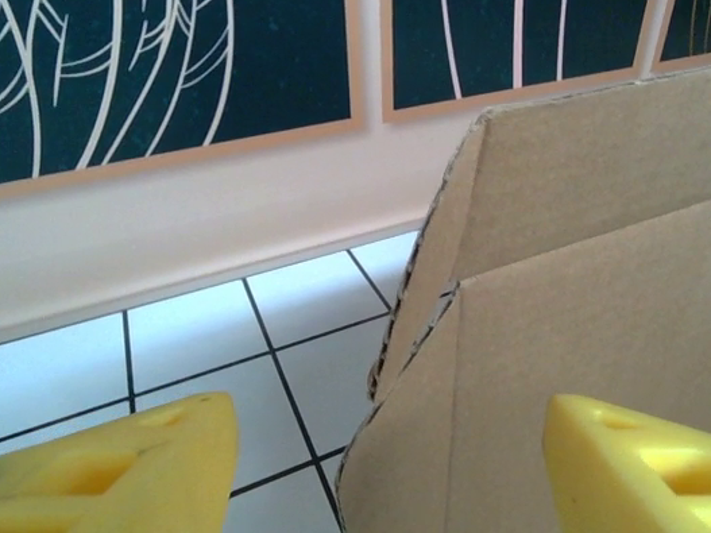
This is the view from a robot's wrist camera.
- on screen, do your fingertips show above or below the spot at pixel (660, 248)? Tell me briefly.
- The fingertips appear below the spot at pixel (660, 248) in the picture.
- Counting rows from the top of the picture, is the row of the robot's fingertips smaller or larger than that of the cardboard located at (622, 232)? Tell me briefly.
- The row number is larger for the robot's fingertips.
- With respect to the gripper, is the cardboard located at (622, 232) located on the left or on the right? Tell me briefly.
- To reach the cardboard located at (622, 232), the hand has to go right.
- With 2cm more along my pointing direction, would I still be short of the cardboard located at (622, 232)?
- Yes.
